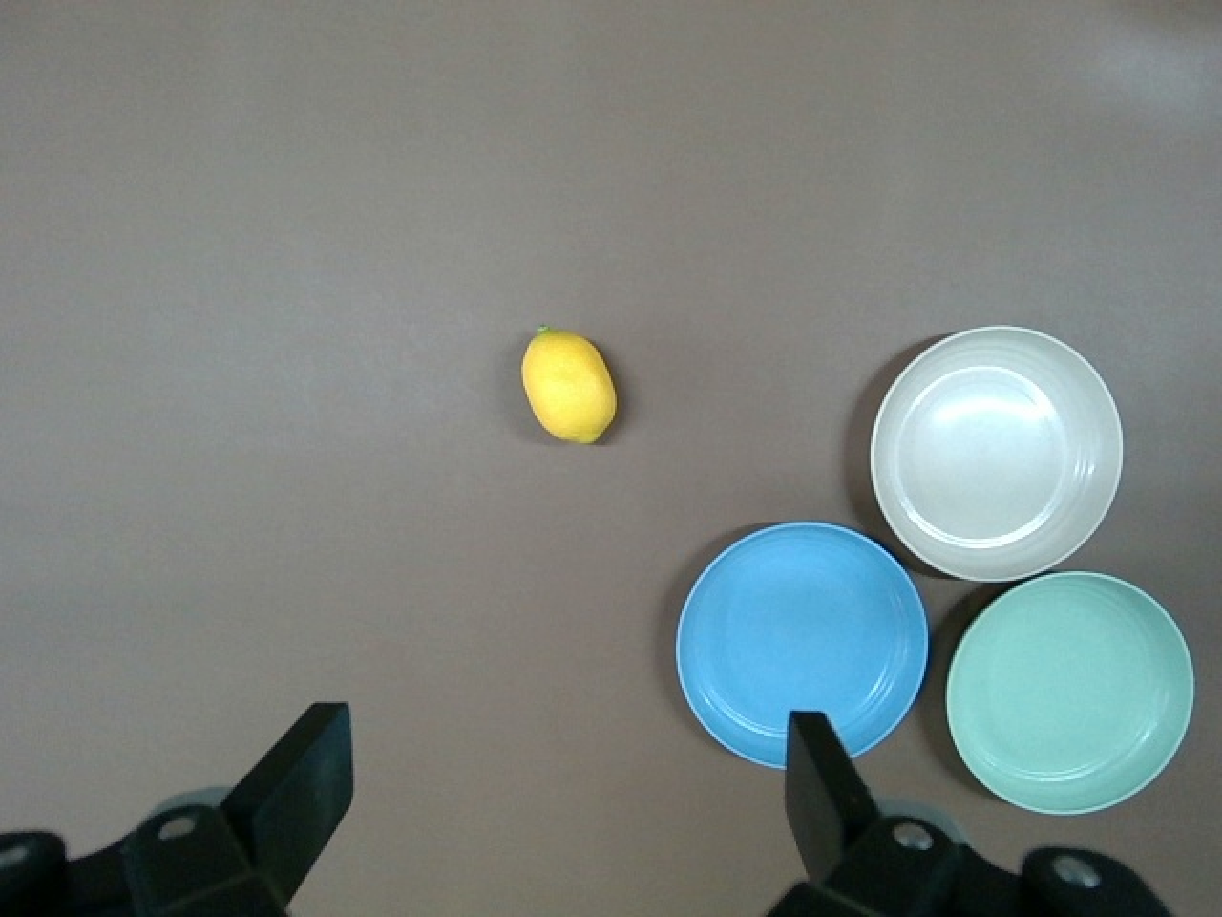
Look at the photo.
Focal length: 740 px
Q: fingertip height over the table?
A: about 42.9 cm
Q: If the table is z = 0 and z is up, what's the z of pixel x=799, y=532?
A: about 1.5 cm
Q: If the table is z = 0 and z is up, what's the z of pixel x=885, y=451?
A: about 1.6 cm
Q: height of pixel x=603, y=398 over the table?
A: about 5.2 cm
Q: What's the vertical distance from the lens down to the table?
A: about 58.9 cm
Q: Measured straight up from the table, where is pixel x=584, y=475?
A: about 0.0 cm
